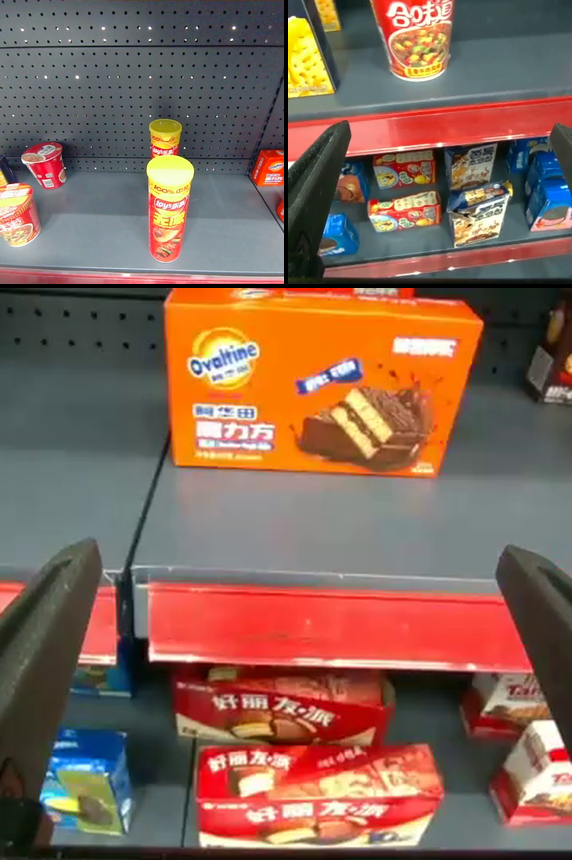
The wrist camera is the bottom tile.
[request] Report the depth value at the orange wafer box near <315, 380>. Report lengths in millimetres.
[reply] 290 mm
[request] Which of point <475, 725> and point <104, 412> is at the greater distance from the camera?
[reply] Point <475, 725>
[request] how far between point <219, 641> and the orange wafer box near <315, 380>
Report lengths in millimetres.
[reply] 152 mm
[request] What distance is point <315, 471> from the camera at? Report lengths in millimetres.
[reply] 328 mm
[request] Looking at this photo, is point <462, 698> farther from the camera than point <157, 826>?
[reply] Yes
